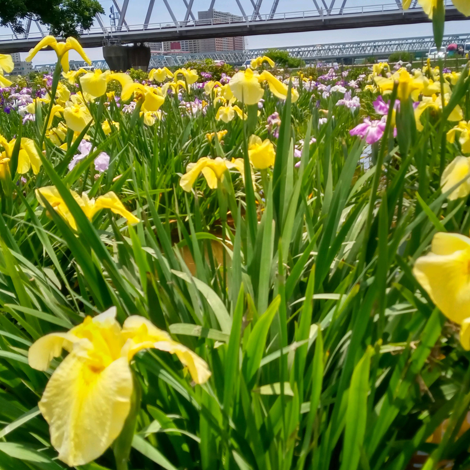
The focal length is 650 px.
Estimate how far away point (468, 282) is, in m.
0.58
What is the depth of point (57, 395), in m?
0.56
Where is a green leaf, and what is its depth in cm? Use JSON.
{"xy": [353, 431], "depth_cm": 79.4}
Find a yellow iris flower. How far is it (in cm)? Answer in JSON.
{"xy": [98, 381], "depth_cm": 55.8}
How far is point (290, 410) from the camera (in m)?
0.86
